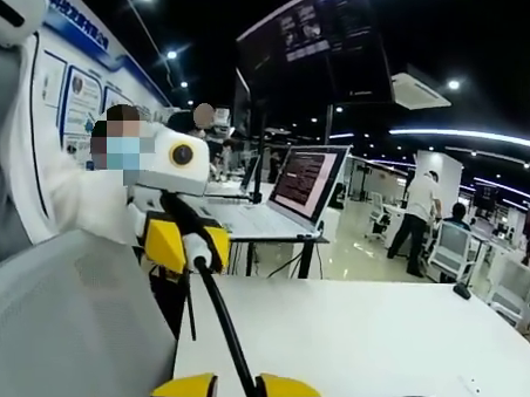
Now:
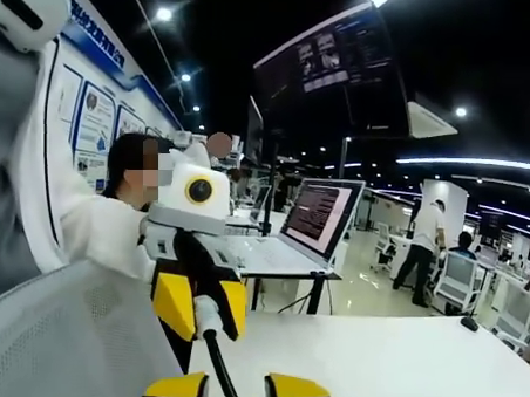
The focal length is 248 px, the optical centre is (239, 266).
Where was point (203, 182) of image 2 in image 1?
[184, 147]
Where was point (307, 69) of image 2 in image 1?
[290, 40]
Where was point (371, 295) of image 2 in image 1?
[365, 264]
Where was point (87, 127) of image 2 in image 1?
[74, 110]
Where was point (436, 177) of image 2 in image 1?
[430, 148]
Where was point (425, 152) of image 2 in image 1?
[418, 123]
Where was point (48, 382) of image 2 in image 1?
[43, 346]
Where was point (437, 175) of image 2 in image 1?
[431, 146]
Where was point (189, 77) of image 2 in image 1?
[175, 54]
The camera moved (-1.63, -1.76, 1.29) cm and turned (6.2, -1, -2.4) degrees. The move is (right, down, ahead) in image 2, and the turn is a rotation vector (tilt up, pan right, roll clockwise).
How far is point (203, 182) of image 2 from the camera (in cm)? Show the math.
Same point in image 1: (184, 147)
Lens distortion: too large to triangulate
Estimated depth ≈ 22.2 cm
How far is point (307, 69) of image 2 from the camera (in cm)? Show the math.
Same point in image 1: (290, 40)
Lens distortion: too large to triangulate
Estimated depth ≈ 53.3 cm
